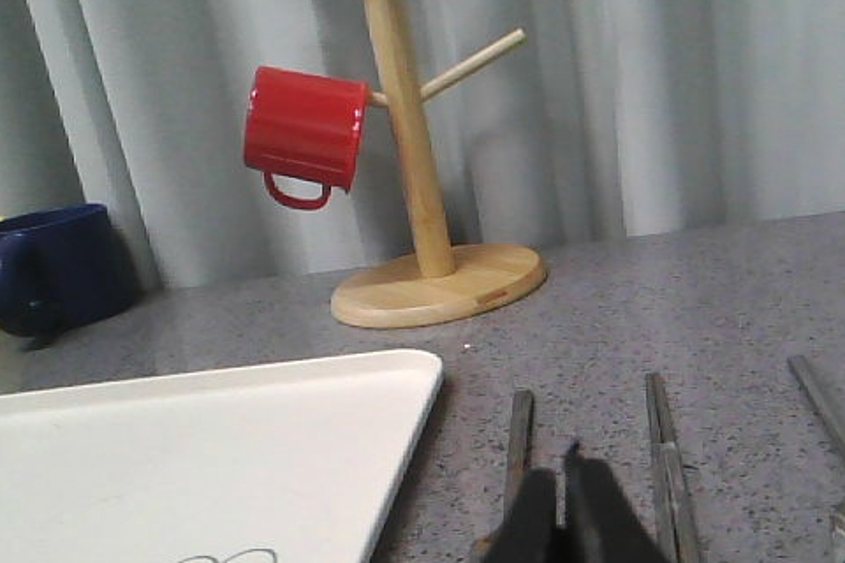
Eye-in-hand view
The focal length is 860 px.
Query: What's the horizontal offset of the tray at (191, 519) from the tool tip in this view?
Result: 15.1 centimetres to the left
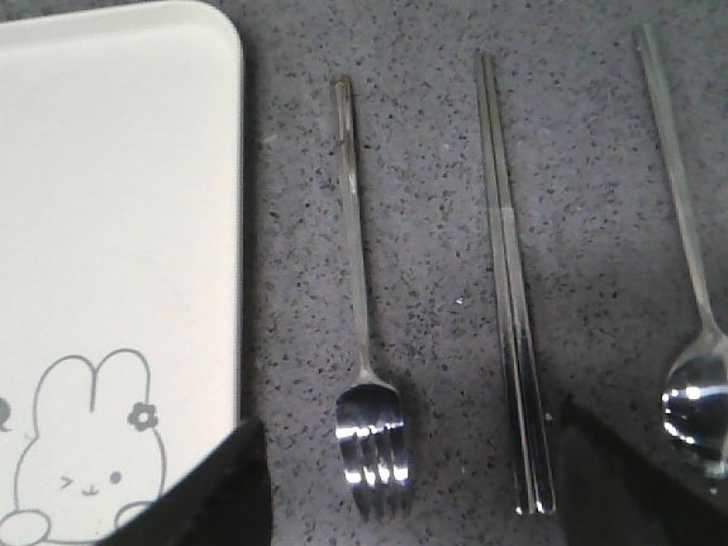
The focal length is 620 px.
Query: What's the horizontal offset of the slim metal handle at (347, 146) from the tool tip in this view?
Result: 2.7 centimetres to the left
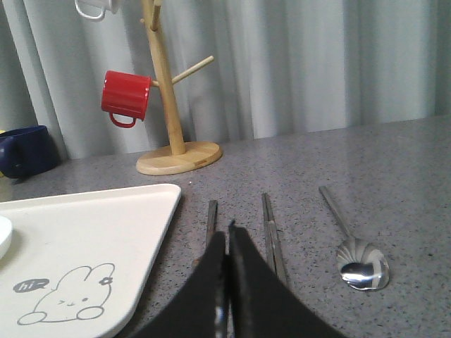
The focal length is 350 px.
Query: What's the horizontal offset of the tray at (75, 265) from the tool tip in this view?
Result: 14.5 centimetres to the left
